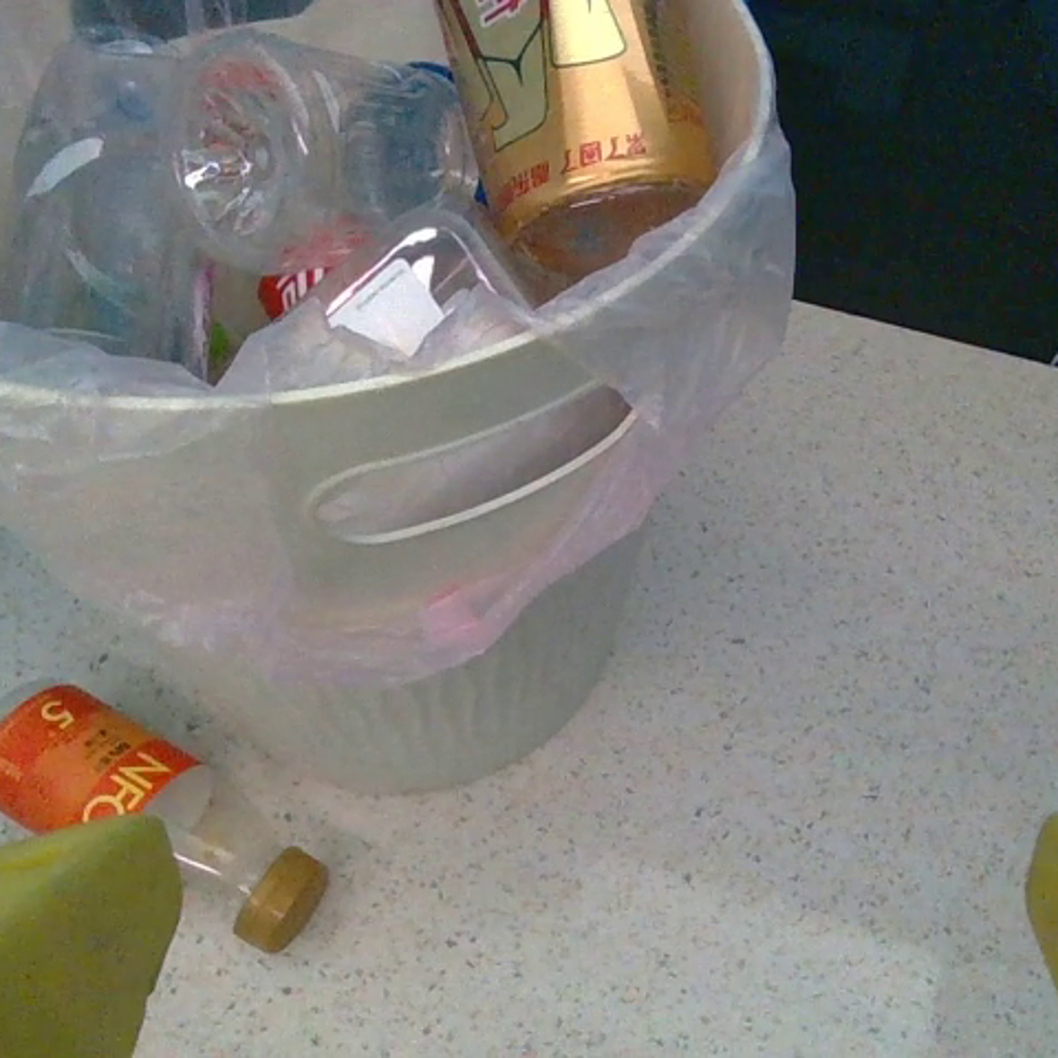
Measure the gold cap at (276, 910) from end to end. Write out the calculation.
Real size: about 4.0 cm
Edge pixels: (254, 944), (312, 858)
Size in the image = sqrt((312 - 254)^2 + (944 - 858)^2) = 104 px
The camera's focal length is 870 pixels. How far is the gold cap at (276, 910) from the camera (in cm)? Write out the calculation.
Distance = focal length * real size / size in the image = 870 * 4.0 / 104 = 33.5 cm
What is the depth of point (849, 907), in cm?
39.4
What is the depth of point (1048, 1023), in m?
0.37
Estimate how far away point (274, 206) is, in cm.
23.3
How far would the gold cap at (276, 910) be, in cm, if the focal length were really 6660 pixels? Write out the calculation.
Distance = focal length * real size / size in the image = 6660 * 4.0 / 104 = 256.2 cm
